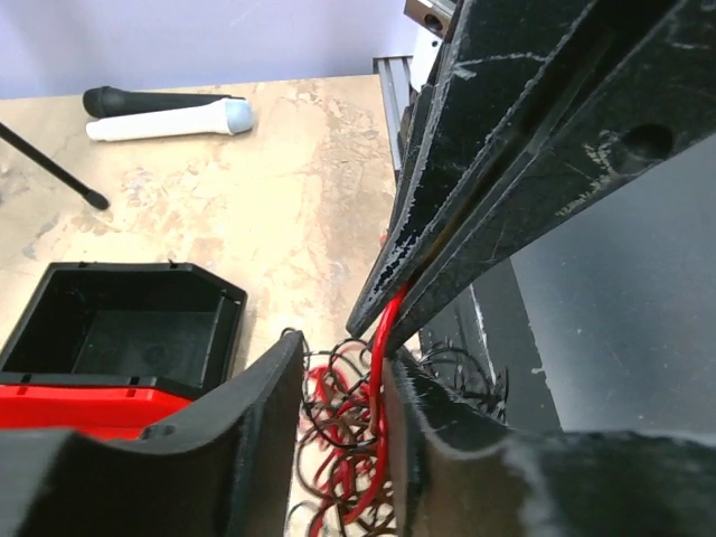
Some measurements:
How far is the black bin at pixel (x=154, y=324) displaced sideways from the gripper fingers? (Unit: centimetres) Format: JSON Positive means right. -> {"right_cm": -21.2}
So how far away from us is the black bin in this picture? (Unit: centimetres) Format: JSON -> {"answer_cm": 45.8}
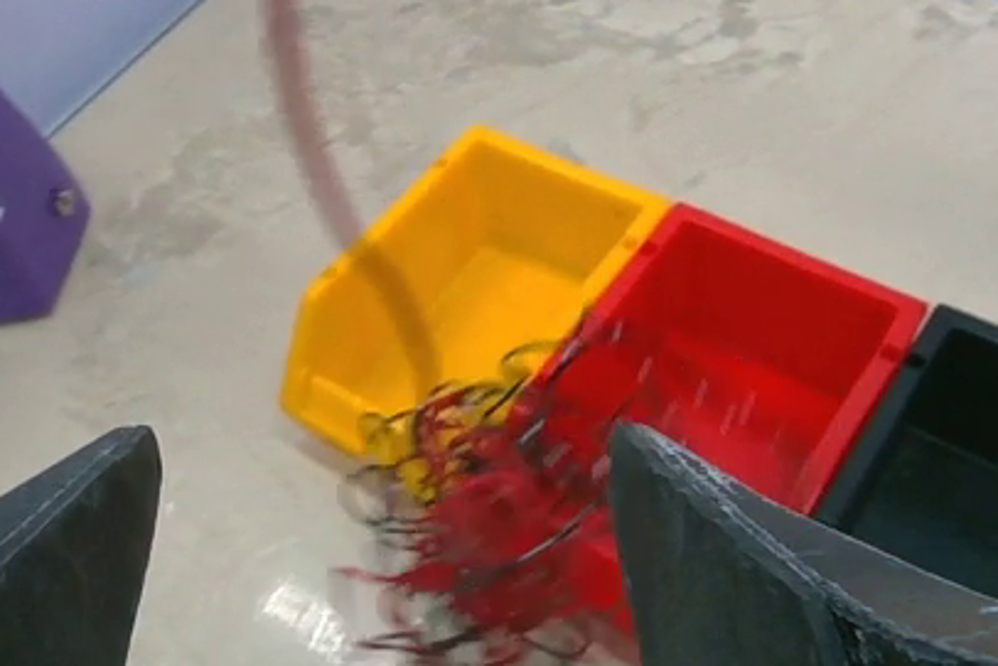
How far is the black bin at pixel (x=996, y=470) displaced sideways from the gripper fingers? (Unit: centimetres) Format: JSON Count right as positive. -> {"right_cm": 27.7}
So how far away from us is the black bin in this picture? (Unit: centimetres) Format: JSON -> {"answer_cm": 43.3}
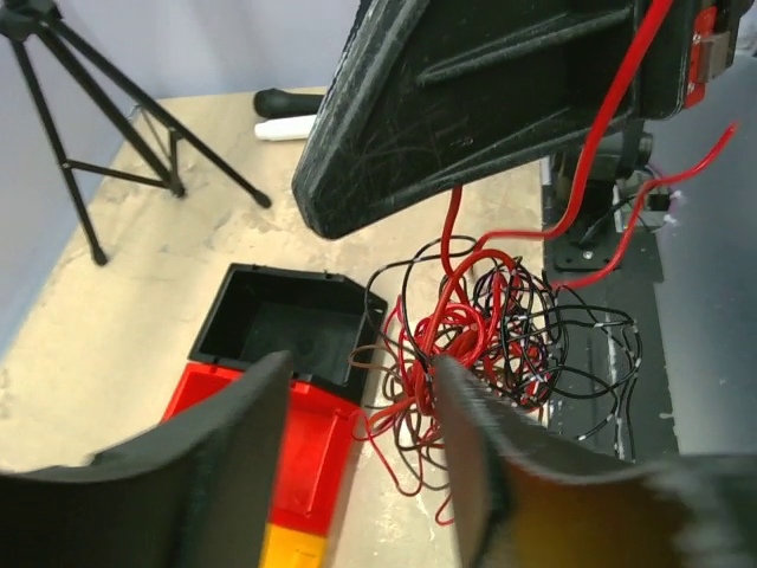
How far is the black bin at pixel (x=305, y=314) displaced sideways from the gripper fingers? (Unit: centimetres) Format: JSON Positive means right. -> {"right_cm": -8.8}
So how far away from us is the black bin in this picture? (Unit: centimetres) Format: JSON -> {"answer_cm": 56.4}
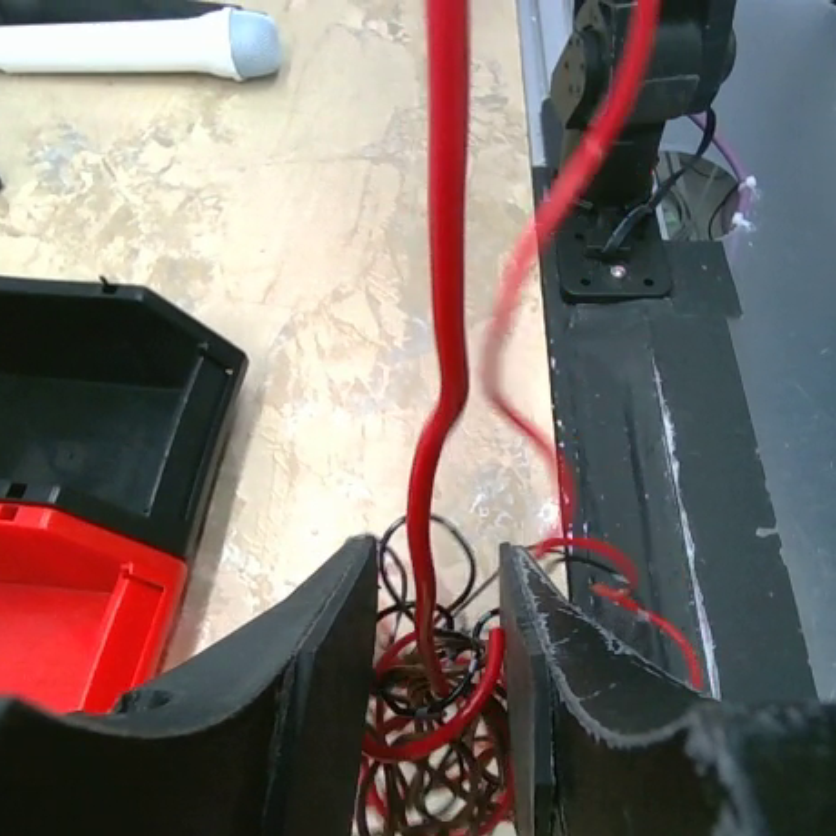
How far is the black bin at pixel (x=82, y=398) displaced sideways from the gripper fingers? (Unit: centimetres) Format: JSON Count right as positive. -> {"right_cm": -21.6}
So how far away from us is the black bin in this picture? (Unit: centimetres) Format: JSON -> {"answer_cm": 40.4}
